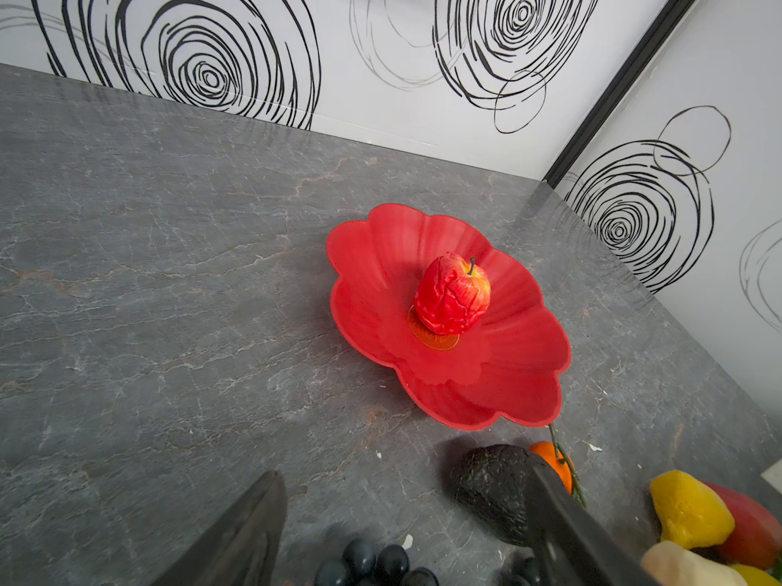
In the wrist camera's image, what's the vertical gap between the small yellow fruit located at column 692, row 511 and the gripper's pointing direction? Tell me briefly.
Roughly 186 millimetres down.
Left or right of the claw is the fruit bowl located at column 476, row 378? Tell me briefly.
Right, I think.
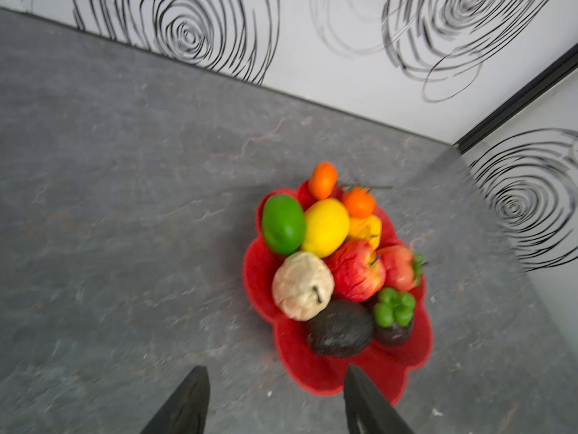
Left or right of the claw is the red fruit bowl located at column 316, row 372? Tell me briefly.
Right, I think.
